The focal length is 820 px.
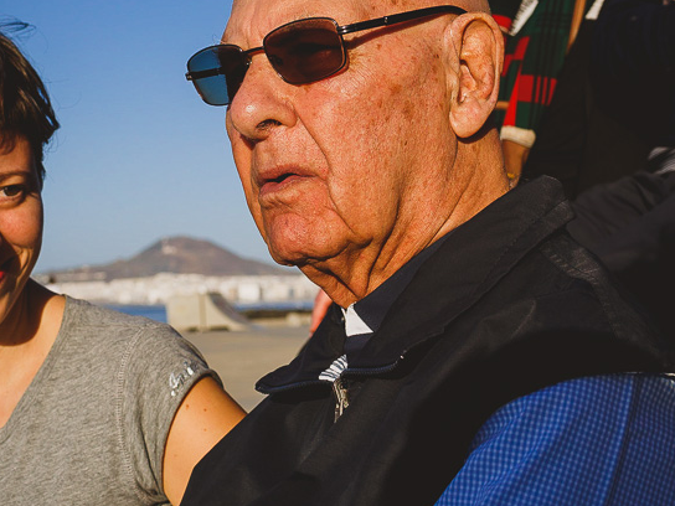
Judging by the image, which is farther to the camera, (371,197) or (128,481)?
(128,481)

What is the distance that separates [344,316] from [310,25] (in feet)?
2.20

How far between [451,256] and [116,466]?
46.9 inches

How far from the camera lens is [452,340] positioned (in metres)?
1.39

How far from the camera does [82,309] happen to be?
8.74 feet

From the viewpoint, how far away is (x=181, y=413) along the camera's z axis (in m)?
2.23

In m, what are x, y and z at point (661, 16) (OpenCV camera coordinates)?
(0.98, -0.72, 2.39)

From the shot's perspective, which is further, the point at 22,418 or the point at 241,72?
the point at 22,418

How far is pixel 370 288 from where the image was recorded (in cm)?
193

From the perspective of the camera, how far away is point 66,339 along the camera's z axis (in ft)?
8.30

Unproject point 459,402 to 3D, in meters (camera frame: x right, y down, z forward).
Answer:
(0.19, 0.23, 1.29)

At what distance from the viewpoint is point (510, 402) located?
1.23 meters

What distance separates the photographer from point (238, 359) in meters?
8.97

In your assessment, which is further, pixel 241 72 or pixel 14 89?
pixel 14 89

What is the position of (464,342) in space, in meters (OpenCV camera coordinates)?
(0.21, 0.15, 1.33)

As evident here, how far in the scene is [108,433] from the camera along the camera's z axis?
89.3 inches

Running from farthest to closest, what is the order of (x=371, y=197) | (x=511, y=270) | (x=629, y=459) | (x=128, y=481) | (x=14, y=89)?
(x=14, y=89) > (x=128, y=481) > (x=371, y=197) > (x=511, y=270) > (x=629, y=459)

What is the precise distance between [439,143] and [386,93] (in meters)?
0.17

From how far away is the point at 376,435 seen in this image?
4.45ft

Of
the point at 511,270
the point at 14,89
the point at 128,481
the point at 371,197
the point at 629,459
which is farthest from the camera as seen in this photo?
the point at 14,89

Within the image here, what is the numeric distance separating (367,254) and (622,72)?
1.26 m

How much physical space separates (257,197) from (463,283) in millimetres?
701

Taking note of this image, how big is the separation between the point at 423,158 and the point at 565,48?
1473mm
